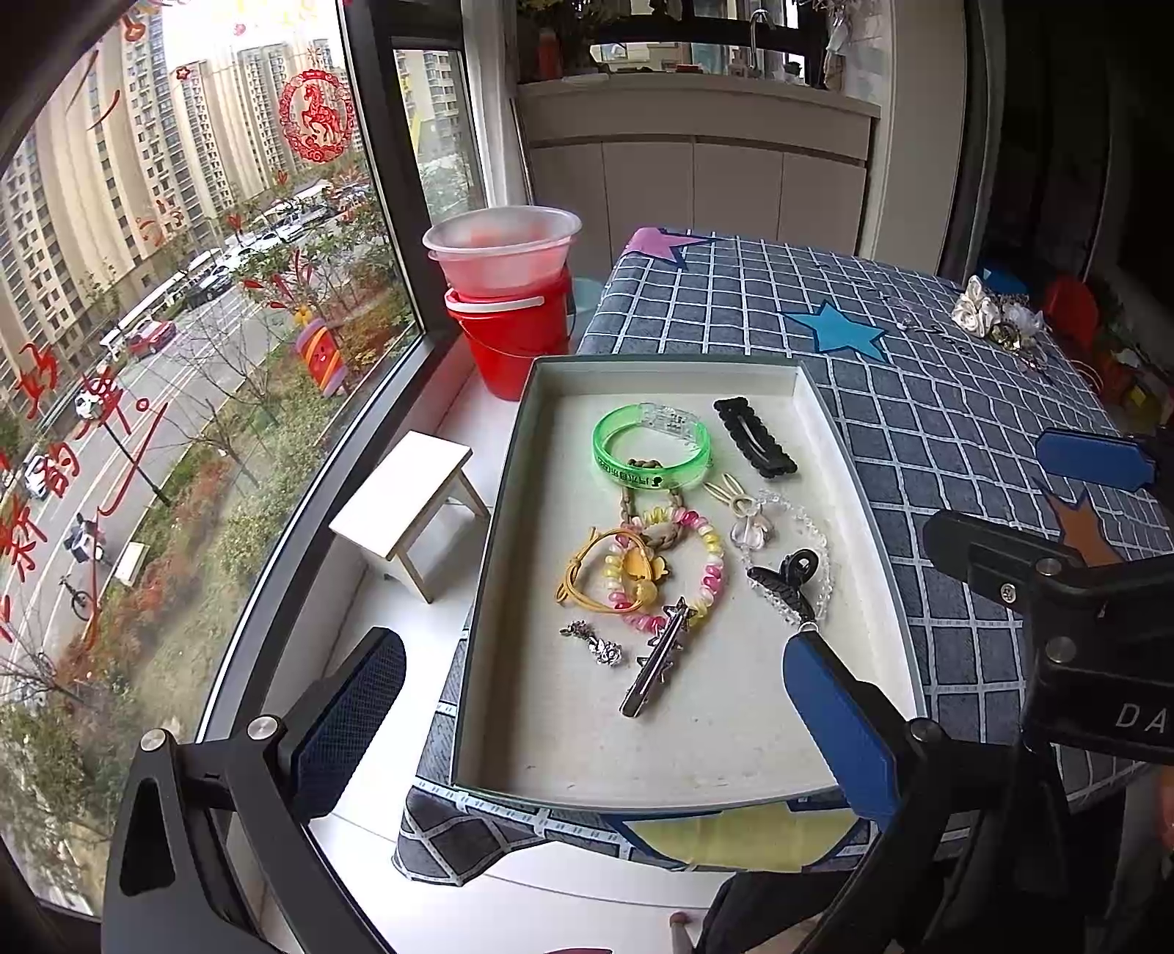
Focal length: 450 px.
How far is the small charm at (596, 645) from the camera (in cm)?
22.2
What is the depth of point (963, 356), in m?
0.38
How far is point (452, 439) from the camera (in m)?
1.19
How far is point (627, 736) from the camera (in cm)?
19.0
